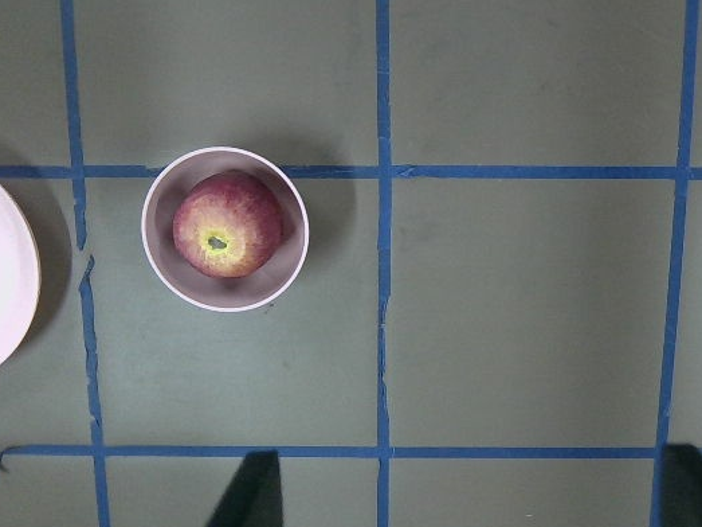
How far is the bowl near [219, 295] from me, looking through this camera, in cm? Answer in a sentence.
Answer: From the viewpoint of this photo, the bowl near [219, 295] is 47.5 centimeters away.
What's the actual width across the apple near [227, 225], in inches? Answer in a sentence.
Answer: The physical width of the apple near [227, 225] comes out to 3.0 inches.
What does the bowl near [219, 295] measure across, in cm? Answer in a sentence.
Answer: The bowl near [219, 295] has a width of 12.0 centimeters.
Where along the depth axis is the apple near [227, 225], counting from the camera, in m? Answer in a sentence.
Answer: The apple near [227, 225] sits 0.444 meters from the camera.
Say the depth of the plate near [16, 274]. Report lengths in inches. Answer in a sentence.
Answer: The distance between the lens and the plate near [16, 274] is 19.8 inches.
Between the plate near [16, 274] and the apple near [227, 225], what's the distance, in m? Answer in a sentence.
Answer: In the real scene, the plate near [16, 274] and the apple near [227, 225] are separated by 0.203 meters, point to point.
